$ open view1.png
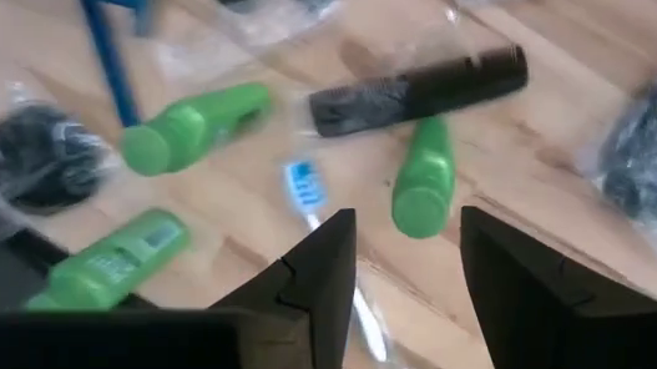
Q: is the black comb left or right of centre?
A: right
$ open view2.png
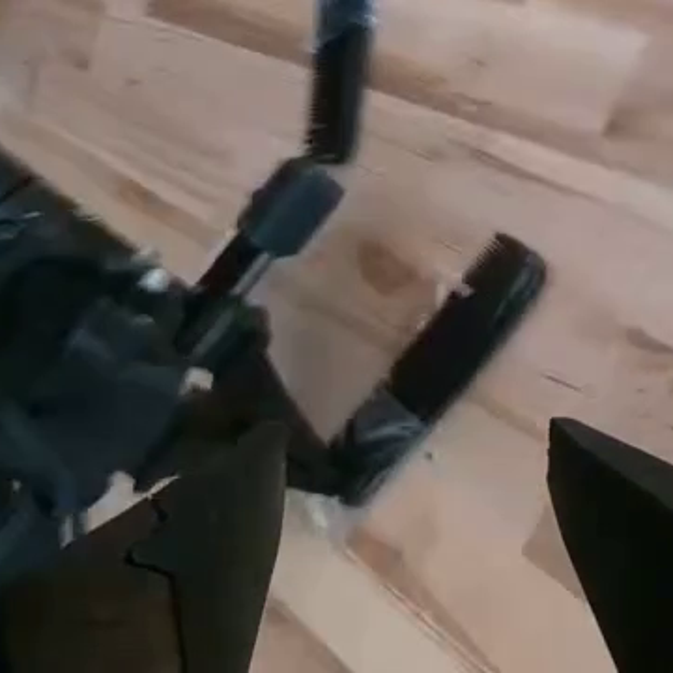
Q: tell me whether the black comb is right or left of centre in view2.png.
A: right
